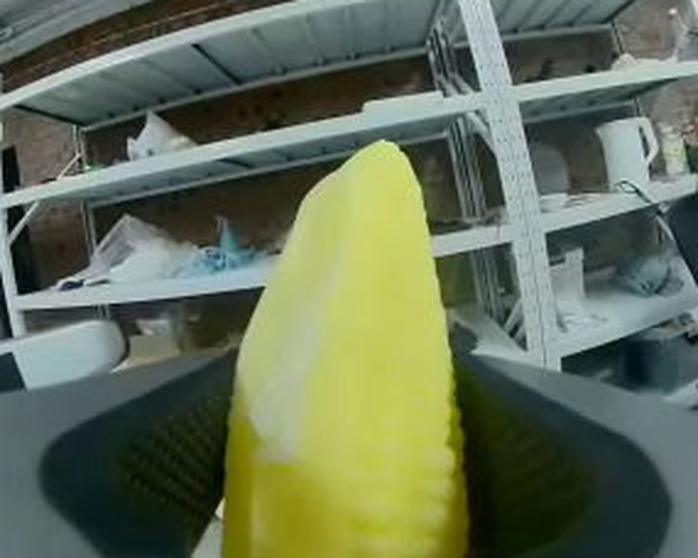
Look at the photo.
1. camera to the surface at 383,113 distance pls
approx. 3 feet
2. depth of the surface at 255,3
approx. 5 feet
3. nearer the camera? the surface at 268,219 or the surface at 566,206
the surface at 566,206
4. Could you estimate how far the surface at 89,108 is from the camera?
approx. 5 feet
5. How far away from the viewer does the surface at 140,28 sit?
approx. 5 feet
